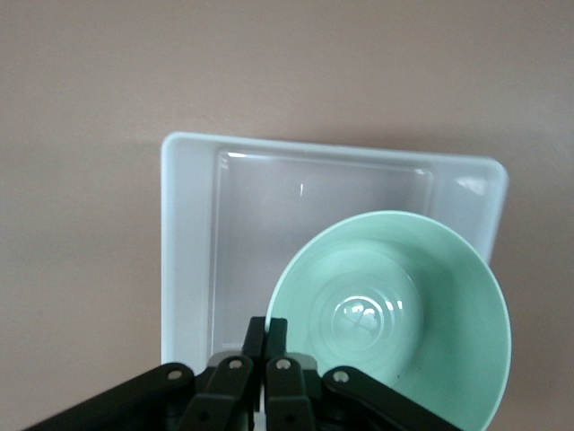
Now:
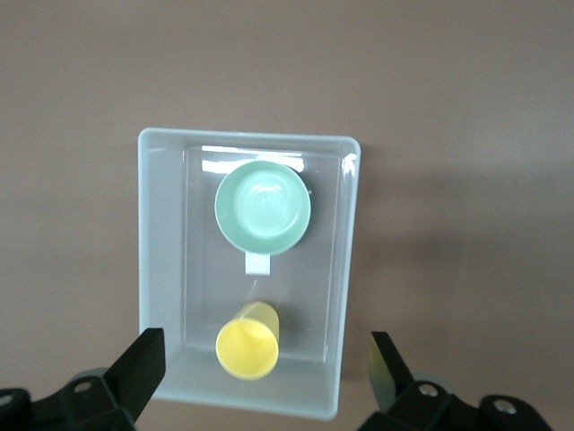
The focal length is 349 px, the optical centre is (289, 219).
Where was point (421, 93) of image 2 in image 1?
[555, 88]
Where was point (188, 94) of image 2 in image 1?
[224, 75]
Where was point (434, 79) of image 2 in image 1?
out of view
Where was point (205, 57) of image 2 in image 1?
[250, 22]
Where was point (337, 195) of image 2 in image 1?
hidden
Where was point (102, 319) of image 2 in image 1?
[102, 368]
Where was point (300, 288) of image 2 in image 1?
hidden
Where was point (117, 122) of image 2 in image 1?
[121, 110]
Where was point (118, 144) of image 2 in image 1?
[122, 141]
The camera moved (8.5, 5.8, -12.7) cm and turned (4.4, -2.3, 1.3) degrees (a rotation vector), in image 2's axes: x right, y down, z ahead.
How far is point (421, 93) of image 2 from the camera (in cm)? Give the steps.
In image 1: (555, 88)
Lens distortion: small
Corrected for the turn = (555, 88) rotated by (-4.4, 2.3, -1.3) degrees = (568, 108)
Parallax in x = 568 - 421 = 147 px
Pixels from centre = 568 - 289 = 279 px
Depth = (focal length * move right - pixels from centre * move ahead) / parallax = (349 * 8.5 - 279 * (-12.7)) / 147 = (2966.5 - (-3543.3)) / 147 = 6509.8 / 147 = 44.3 cm
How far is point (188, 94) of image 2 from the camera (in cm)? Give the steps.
In image 1: (224, 75)
Lens distortion: small
Corrected for the turn = (224, 75) rotated by (-4.4, 2.3, -1.3) degrees = (237, 108)
Parallax in x = 237 - 188 = 49 px
Pixels from centre = 237 - 289 = -52 px
Depth = (focal length * move right - pixels from centre * move ahead) / parallax = (349 * 8.5 - (-52) * (-12.7)) / 49 = (2966.5 - 660.4) / 49 = 2306.1 / 49 = 47.1 cm
